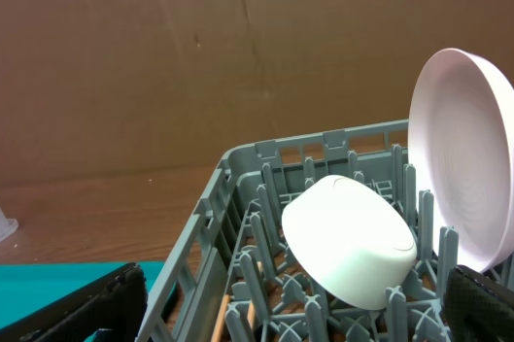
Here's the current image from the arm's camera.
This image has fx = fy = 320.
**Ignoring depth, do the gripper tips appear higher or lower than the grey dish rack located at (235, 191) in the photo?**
In the photo, the gripper tips appear lower than the grey dish rack located at (235, 191).

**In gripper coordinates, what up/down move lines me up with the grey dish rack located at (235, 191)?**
Shift 13.6cm down.

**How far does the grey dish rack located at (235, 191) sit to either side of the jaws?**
Approximately 8.1cm left.

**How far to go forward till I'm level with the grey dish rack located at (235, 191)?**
Still 29.7cm.

